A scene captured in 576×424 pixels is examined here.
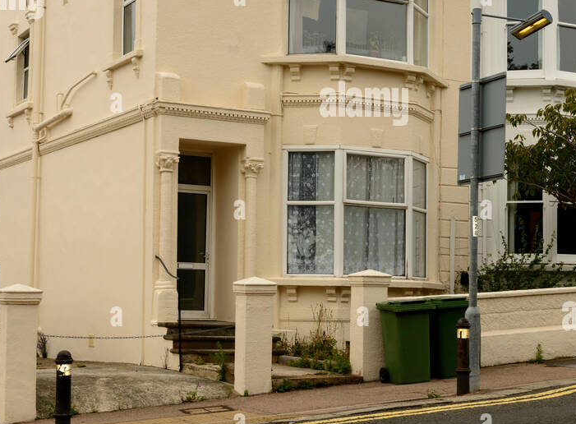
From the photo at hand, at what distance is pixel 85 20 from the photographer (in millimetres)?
20522

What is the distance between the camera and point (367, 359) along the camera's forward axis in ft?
49.8

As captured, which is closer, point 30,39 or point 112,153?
point 112,153

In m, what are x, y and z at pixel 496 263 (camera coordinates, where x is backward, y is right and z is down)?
(-19.97, 3.71, 0.92)

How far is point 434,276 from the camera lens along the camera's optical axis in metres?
19.4

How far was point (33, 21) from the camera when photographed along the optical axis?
2325 cm

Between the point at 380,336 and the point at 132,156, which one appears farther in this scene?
the point at 132,156

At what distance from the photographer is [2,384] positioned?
13134 millimetres

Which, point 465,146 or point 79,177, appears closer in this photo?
point 465,146

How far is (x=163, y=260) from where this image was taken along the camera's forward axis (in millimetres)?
17180

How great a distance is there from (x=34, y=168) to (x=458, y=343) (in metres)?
11.1

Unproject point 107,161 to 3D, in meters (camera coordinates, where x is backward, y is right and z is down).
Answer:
(-19.01, -3.00, -0.85)

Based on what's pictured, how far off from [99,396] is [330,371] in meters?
3.26

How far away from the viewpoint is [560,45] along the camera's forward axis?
21.1 meters

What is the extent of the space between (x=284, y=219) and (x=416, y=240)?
2.40 m

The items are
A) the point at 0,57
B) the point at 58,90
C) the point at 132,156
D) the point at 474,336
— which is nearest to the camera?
the point at 474,336

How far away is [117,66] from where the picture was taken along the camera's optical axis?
1876 cm

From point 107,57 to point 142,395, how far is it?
719cm

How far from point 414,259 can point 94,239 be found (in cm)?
541

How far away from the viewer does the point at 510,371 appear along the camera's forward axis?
615 inches

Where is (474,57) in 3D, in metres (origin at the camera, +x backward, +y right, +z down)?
(-14.45, 2.42, -2.00)

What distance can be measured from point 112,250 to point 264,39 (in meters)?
4.21

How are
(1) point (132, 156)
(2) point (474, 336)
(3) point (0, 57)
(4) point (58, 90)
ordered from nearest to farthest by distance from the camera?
(2) point (474, 336) → (1) point (132, 156) → (4) point (58, 90) → (3) point (0, 57)
